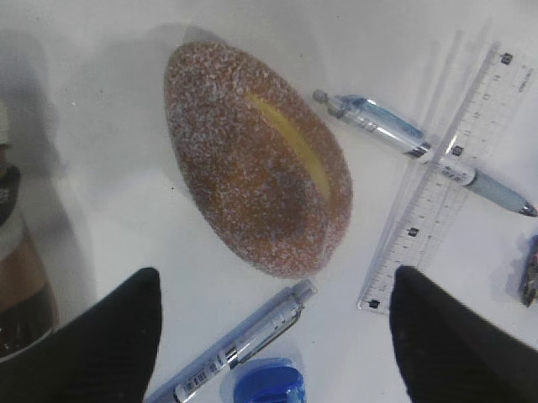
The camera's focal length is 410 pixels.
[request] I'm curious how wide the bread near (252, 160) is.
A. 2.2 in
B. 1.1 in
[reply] A
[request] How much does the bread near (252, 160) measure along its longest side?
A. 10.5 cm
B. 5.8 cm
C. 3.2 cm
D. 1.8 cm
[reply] A
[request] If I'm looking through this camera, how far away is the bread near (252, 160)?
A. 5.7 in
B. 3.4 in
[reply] A
